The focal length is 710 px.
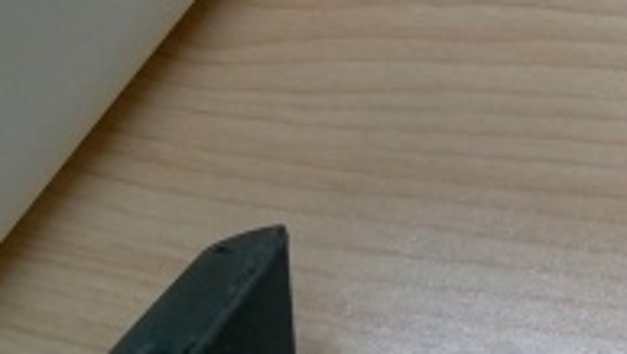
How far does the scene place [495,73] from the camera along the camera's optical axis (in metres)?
0.137

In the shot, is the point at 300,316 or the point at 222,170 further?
the point at 222,170

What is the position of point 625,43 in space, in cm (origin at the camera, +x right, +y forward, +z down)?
(6.2, 13.4, -2.7)

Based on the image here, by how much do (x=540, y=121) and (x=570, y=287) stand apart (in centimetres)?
3.5

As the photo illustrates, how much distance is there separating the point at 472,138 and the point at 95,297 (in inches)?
2.81

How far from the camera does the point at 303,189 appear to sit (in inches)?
5.16

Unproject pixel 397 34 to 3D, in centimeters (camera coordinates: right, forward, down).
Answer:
(1.8, 14.9, -3.0)

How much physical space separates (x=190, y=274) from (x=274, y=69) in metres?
0.075

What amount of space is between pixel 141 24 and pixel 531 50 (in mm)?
75

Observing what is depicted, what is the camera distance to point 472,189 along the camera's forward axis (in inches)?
4.83

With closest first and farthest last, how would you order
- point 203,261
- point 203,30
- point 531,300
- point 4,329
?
point 203,261 → point 531,300 → point 4,329 → point 203,30

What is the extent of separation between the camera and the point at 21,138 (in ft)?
0.421

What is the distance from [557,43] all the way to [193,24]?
0.258ft

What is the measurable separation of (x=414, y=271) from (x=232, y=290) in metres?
0.045

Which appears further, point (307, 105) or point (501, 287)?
point (307, 105)

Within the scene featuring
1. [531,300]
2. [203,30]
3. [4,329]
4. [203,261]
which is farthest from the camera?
[203,30]

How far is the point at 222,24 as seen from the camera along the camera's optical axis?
162 millimetres

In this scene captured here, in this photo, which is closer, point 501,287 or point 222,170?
point 501,287

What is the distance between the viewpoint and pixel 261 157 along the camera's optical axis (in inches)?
5.43

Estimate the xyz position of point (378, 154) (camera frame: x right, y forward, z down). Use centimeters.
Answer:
(1.2, 13.2, -0.4)

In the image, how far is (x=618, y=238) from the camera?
0.110 meters

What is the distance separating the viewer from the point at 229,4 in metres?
0.166

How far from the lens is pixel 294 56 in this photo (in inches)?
5.98
